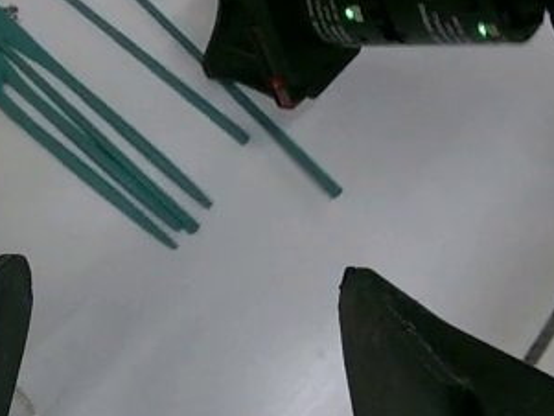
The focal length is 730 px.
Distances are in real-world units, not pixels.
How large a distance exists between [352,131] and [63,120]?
19.3 cm

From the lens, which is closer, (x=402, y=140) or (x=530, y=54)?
(x=402, y=140)

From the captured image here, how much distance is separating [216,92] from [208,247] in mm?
100

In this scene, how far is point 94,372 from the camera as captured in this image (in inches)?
14.76

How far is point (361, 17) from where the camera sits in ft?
1.045

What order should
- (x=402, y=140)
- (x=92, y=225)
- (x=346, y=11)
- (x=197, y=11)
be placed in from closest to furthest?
(x=346, y=11) < (x=92, y=225) < (x=197, y=11) < (x=402, y=140)

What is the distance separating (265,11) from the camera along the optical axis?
337 millimetres

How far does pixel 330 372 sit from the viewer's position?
1.427ft

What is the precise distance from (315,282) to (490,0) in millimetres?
217

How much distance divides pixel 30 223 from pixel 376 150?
235mm

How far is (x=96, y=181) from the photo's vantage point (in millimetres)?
401

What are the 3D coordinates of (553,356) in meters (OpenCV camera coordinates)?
(0.185, 0.100, 0.507)

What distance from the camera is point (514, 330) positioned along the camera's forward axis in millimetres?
503

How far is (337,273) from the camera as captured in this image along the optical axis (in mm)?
456

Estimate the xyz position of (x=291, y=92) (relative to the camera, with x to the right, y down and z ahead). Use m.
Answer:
(0.007, -0.058, 0.367)

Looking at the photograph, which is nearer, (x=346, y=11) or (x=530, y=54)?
(x=346, y=11)

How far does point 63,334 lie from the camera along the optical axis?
1.224 ft

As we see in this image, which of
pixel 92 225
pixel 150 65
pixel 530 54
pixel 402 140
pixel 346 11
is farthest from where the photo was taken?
pixel 530 54

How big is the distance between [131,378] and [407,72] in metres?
0.292

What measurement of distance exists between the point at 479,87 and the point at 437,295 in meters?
0.169

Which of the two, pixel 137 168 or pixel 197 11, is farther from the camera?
pixel 197 11

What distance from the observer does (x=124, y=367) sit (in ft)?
1.254

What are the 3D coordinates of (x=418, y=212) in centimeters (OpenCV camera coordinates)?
(9.4, 0.3, 49.6)
